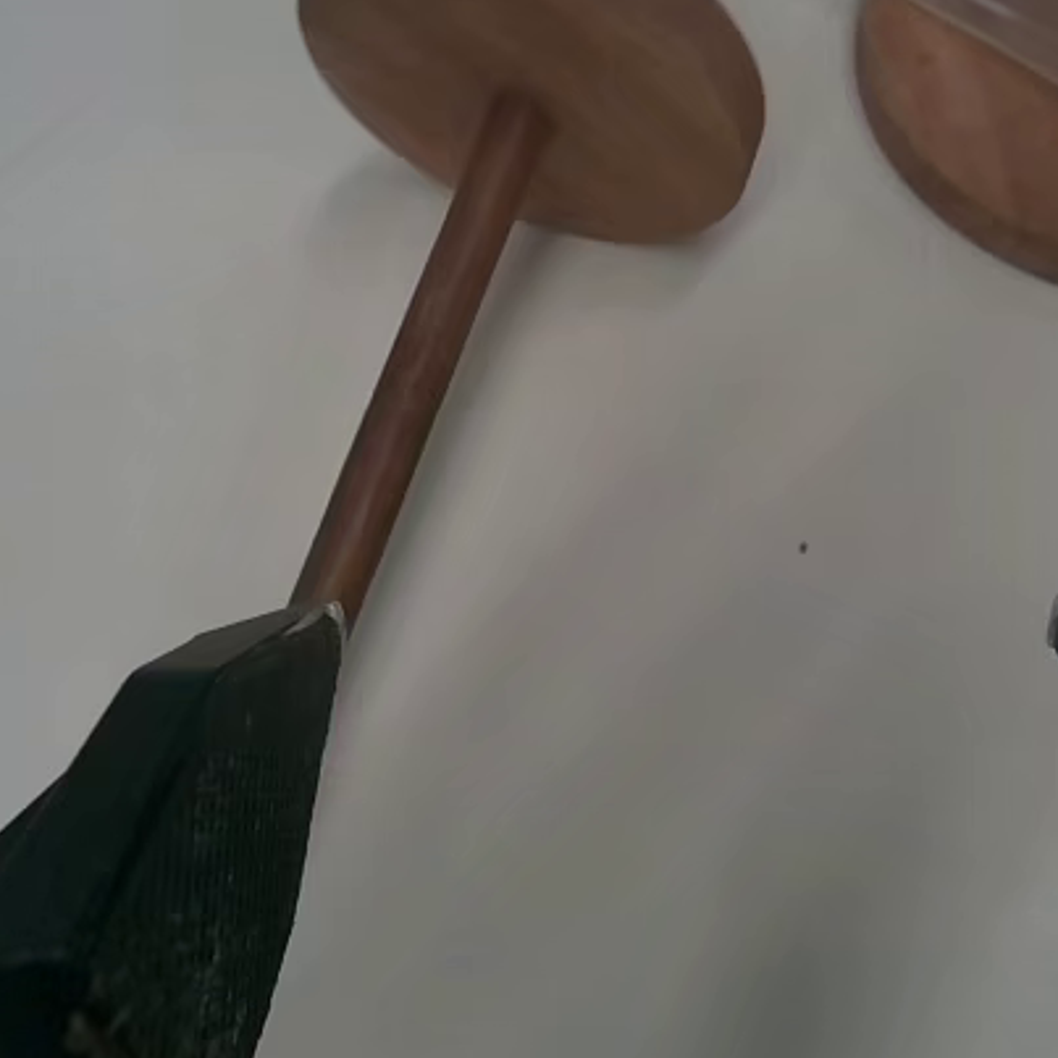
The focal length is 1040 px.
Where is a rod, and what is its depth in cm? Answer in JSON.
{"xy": [416, 379], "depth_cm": 18.3}
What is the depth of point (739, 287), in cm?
22.7
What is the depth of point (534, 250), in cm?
23.3
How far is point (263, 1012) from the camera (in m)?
0.08
